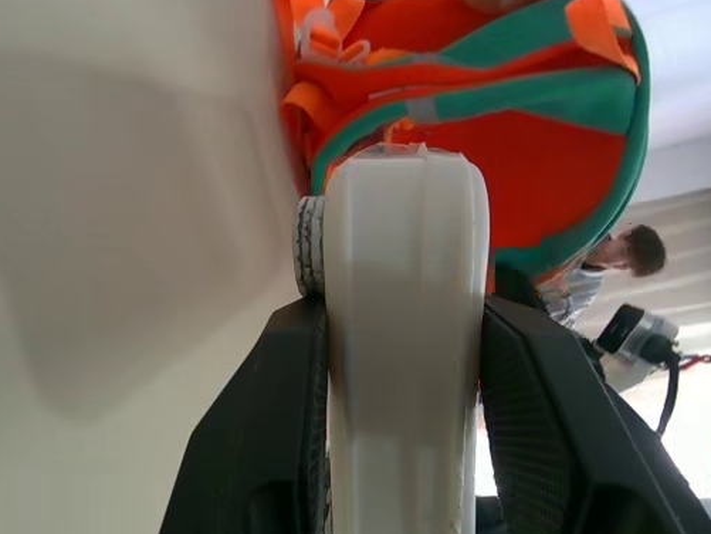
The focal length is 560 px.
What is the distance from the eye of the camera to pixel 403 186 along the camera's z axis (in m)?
0.088

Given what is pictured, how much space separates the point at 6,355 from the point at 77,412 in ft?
0.066

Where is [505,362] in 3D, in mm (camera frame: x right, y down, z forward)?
(22, 14, 81)

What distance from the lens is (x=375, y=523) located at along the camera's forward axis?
4.01 inches

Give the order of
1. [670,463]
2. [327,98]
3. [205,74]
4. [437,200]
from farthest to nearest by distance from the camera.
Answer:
[327,98], [205,74], [437,200], [670,463]

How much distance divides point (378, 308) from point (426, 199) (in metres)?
0.019

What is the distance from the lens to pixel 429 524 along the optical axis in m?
0.100

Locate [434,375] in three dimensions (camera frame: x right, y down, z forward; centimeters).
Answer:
(1.3, 1.8, 9.1)

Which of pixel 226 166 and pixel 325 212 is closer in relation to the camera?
pixel 325 212

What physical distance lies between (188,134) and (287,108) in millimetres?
110

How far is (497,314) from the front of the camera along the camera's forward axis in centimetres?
8.8

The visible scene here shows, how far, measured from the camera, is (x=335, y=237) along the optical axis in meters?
0.090

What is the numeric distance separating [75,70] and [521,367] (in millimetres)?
131

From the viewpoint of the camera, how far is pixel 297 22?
0.306 meters

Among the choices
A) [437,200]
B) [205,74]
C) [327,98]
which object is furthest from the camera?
[327,98]

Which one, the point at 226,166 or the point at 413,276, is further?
the point at 226,166

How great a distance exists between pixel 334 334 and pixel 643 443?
0.156 ft

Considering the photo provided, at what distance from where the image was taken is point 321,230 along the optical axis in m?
0.095

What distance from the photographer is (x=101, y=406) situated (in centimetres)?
12.5

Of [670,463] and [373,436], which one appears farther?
[373,436]

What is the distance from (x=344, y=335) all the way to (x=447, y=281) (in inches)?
0.75

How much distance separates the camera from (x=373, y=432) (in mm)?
96

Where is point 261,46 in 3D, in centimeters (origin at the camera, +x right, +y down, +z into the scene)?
(-4.6, -10.9, 27.5)
